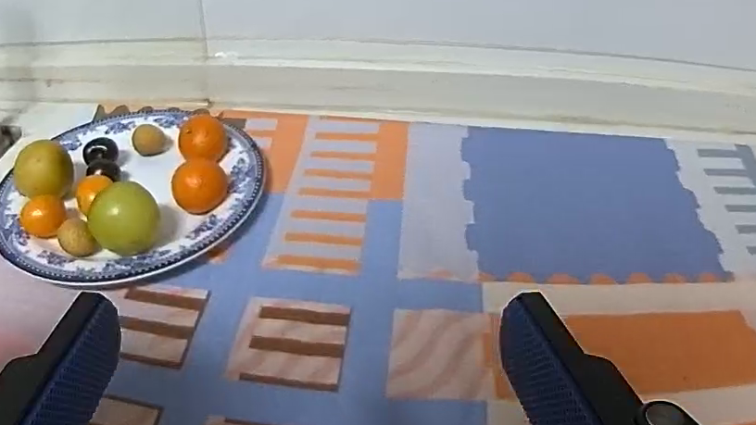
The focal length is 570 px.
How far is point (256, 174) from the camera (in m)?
0.423
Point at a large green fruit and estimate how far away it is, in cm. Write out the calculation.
Pixel: (123, 218)
Edges: (100, 193), (151, 245)
Apparent span = sqrt((151 - 100)**2 + (245 - 193)**2) = 73 px
Real span ~ 4.8 cm
Depth = focal length * real span / apparent span = 570 * 4.8 / 73 = 37.5 cm
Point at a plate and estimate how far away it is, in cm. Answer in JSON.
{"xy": [190, 239], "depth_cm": 36.7}
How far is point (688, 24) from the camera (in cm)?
43.4
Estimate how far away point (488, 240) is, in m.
0.367
